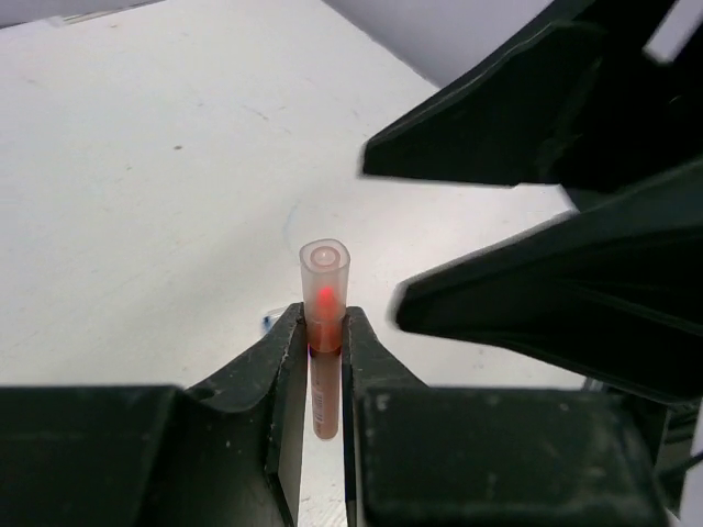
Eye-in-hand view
Would you say the spot at x=525, y=216 sits under 27 centimetres away from the camera? True or false?
False
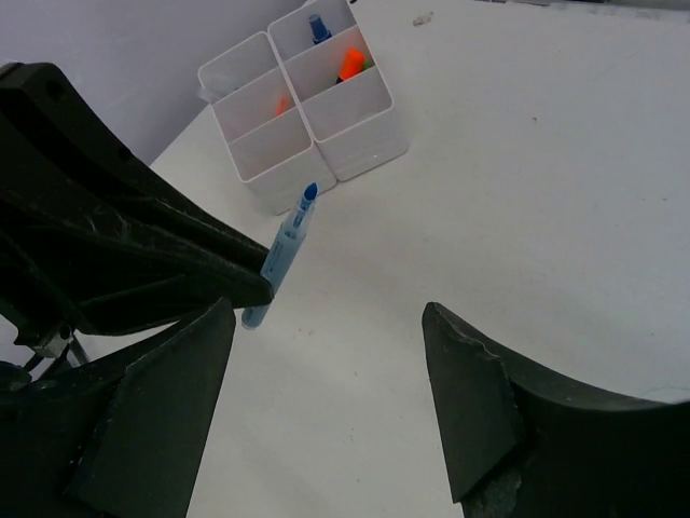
Would you say the spot at x=215, y=213 sits under 20 centimetres away from the camera? True or false?
False
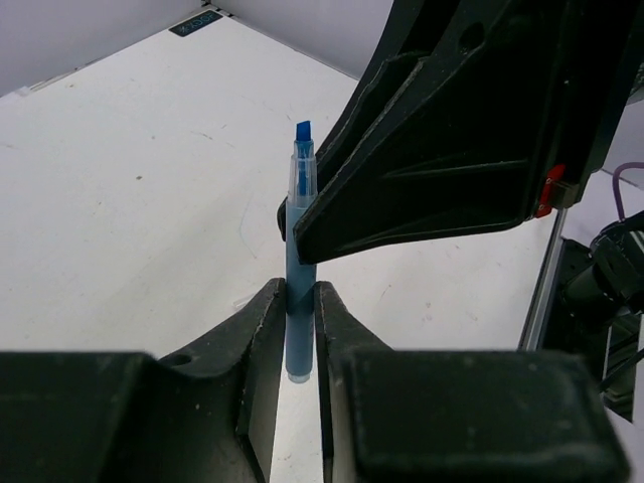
Would you say the spot at x=423, y=111 sits under 6 centimetres away from the camera? True or false?
False
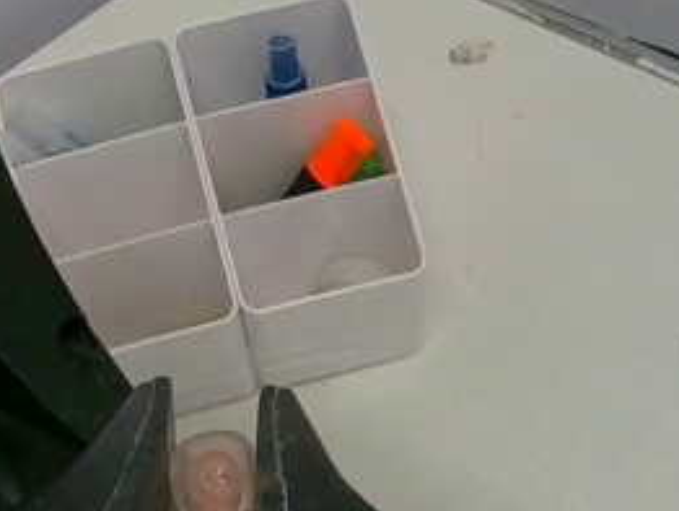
Would you say the spot at x=159, y=242 sits under 40 centimetres away from the camera? True or false?
False
